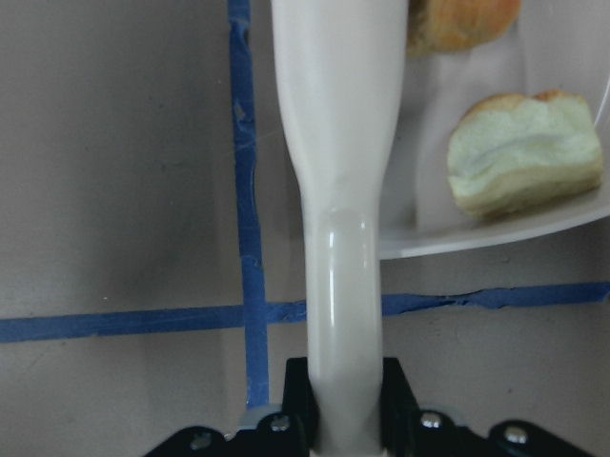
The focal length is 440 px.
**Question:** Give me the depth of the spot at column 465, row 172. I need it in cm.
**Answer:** About 18.1 centimeters.

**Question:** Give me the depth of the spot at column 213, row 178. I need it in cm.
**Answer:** About 20.0 centimeters.

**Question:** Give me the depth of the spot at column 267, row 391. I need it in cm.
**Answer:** About 20.1 centimeters.

